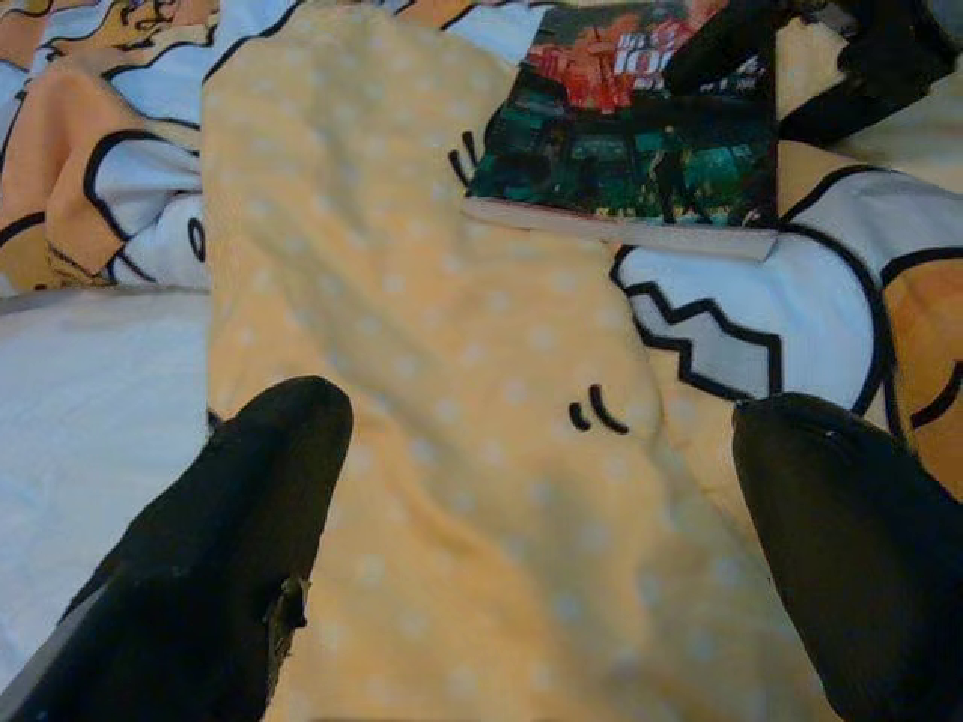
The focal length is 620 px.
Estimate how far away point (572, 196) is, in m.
0.281
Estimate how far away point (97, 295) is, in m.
0.380
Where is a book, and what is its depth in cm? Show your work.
Pixel: (596, 154)
Edges: (504, 103), (777, 134)
Size in the image = sqrt((777 - 504)^2 + (134 - 103)^2) = 275 px
Actual size: about 13.6 cm
Distance = focal length * actual size / size in the image = 620 * 13.6 / 275 = 30.7 cm
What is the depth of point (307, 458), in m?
0.083
